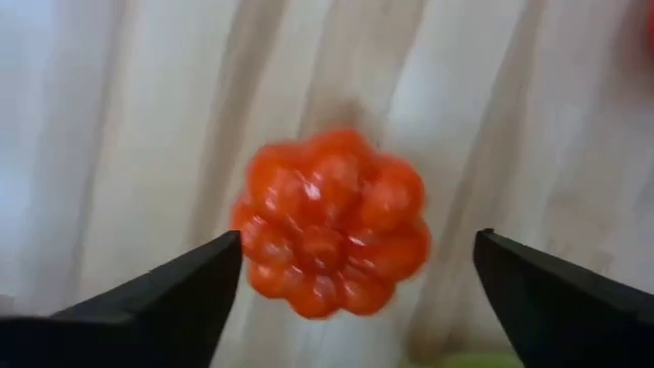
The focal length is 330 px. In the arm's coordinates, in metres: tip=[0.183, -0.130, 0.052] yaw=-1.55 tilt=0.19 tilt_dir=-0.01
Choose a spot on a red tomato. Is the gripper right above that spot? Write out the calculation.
Red tomato: at (329, 216)
Going straight down, the gripper lands at: (358, 238)
Gap right in the picture ≈ -0.010 m
Gap up in the picture ≈ 0.008 m
Picture right, in the arm's axes = (cos(yaw), sin(yaw)) = (cos(-1.55), sin(-1.55)) = (0.021, -1.000)
Picture up, in the arm's axes = (-sin(yaw), cos(yaw)) = (1.000, 0.021)
Move = gap right × picture right + gap up × picture up = -0.010 × (0.021, -1.000) + 0.008 × (1.000, 0.021) = (0.008, 0.010) m
New position = tip + move = (0.183, -0.130) + (0.008, 0.010) = (0.191, -0.120) m
Length of the move = √(0.008² + 0.010²) = 0.013 m
Lined up (within 0.02 m)? 0.013 < 0.02, so yes
